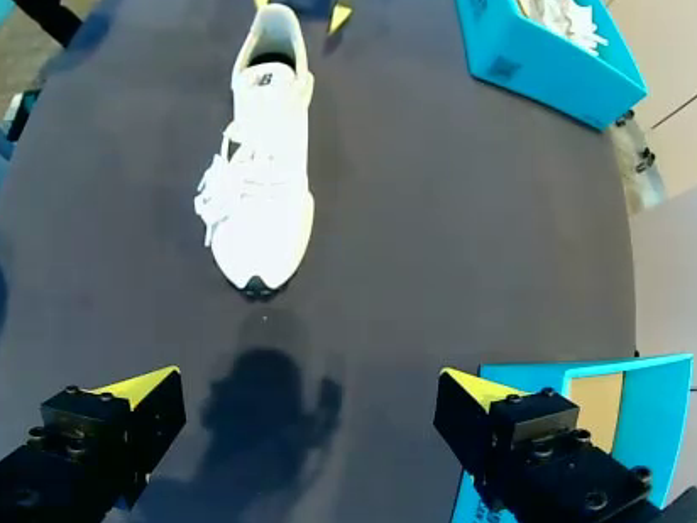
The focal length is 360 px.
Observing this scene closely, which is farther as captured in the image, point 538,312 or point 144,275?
point 538,312

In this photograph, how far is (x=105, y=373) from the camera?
30.0cm

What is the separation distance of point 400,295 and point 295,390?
0.147m

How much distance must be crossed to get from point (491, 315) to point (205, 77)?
0.461m

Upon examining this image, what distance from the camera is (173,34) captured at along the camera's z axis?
15.40 inches

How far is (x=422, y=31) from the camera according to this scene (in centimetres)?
47.2

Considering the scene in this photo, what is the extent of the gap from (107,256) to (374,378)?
31.6 centimetres

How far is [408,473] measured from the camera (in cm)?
34.2

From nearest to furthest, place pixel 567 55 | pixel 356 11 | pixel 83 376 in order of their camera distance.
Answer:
pixel 83 376, pixel 567 55, pixel 356 11

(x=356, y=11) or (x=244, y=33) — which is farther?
(x=356, y=11)

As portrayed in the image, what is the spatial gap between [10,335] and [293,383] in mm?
351

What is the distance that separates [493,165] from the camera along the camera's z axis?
0.440 metres

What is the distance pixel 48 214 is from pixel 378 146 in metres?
0.415

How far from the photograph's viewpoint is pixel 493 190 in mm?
431

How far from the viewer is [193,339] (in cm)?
32.8

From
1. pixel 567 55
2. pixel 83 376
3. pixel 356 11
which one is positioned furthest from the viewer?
pixel 356 11

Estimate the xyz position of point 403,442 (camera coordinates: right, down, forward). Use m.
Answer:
(0.063, 0.196, 0.349)

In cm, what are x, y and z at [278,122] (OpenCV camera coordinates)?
(-6.4, -12.9, 30.9)

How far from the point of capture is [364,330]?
365 mm

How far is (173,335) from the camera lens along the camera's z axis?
324 mm

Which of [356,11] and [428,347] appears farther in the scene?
[356,11]

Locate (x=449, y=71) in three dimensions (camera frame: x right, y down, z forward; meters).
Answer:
(0.156, -0.277, 0.462)
